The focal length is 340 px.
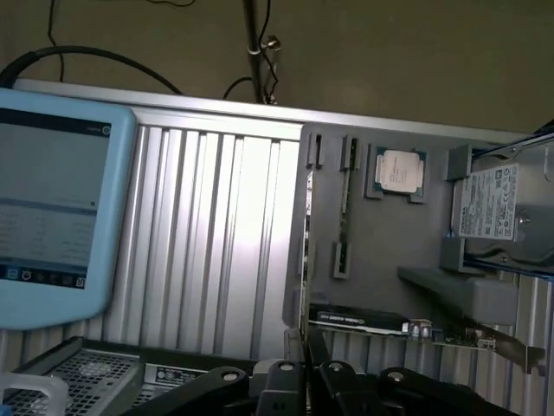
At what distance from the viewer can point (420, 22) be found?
4.172 feet

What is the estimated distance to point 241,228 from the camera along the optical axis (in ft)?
1.205

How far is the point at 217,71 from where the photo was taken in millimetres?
1237

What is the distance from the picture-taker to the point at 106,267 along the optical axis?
32.8 centimetres

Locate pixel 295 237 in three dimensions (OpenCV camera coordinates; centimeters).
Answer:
(2.0, 2.7, 35.9)

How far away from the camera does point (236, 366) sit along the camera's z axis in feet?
1.132

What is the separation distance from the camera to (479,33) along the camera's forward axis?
1.277 metres

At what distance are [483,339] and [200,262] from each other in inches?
10.67

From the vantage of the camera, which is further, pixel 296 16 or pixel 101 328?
pixel 296 16

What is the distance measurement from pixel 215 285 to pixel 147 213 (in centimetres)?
10.6

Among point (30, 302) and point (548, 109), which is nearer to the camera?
point (30, 302)

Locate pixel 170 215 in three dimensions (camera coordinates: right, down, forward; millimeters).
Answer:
(-114, 4, 364)

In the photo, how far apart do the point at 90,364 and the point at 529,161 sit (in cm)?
41.8

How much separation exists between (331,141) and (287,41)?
1.047 metres

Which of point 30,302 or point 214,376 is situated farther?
point 30,302

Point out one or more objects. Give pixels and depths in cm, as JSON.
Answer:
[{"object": "ram", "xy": [344, 212], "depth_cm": 35.2}, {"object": "hard drive", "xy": [502, 209], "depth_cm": 27.9}, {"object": "expansion card", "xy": [363, 320], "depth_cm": 28.5}, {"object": "blue-framed tablet", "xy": [52, 209], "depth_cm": 32.9}, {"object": "processor", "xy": [398, 170], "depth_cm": 35.0}]

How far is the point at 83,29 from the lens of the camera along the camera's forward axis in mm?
1231

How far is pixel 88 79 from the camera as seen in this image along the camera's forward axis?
48.11 inches
